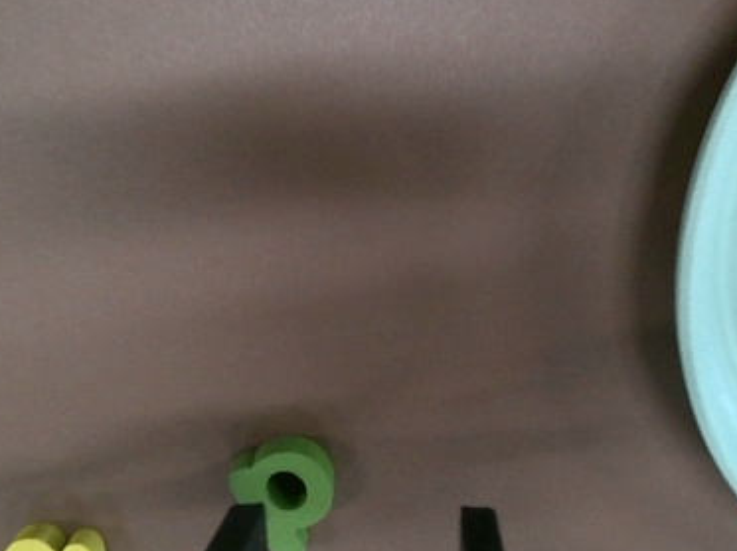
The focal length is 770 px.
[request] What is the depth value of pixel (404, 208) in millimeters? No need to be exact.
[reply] approx. 185 mm
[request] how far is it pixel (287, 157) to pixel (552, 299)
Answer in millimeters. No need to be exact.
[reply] approx. 75 mm
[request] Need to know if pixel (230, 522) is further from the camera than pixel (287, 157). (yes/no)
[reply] no
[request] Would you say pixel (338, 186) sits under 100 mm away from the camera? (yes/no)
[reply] no
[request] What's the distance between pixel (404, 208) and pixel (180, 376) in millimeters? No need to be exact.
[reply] approx. 72 mm
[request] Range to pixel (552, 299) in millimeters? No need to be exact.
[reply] approx. 192 mm
